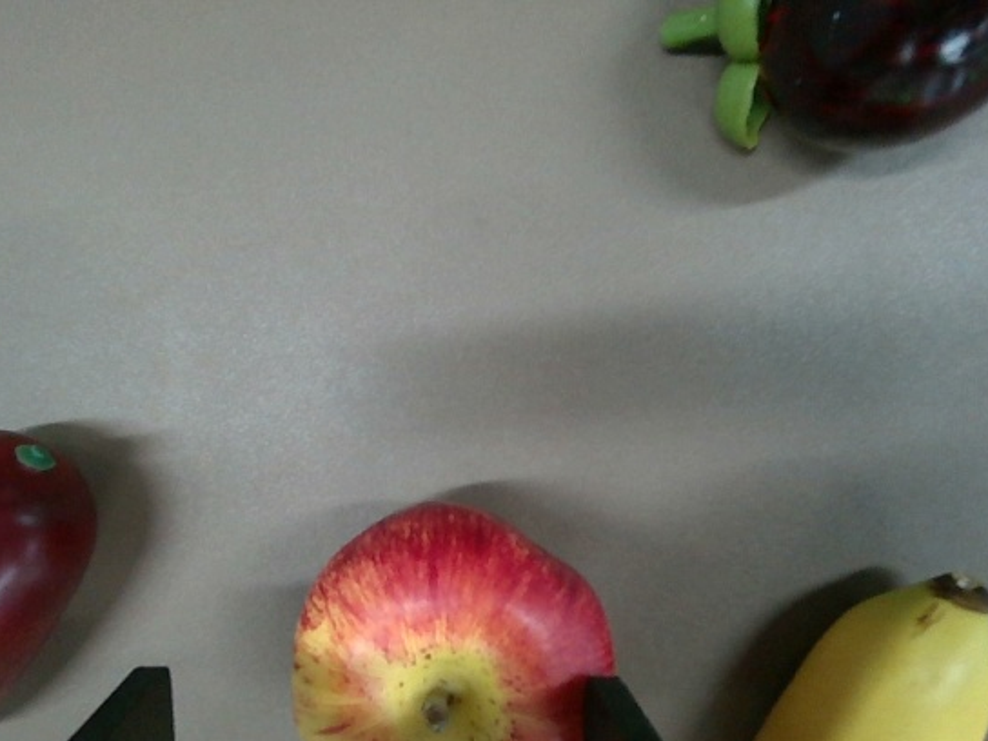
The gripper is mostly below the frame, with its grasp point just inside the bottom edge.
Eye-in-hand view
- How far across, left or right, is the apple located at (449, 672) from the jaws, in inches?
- 0.6 inches to the right.
